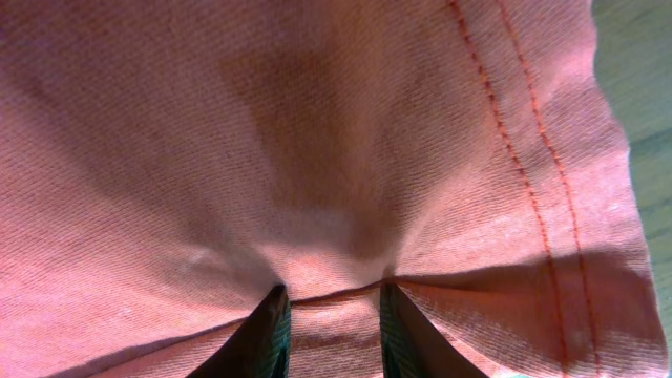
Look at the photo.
Find a red cloth. Give the pixel, then the depth in centimetres.
(314, 125), 7 centimeters
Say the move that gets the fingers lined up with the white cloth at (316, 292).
can't see any white cloth
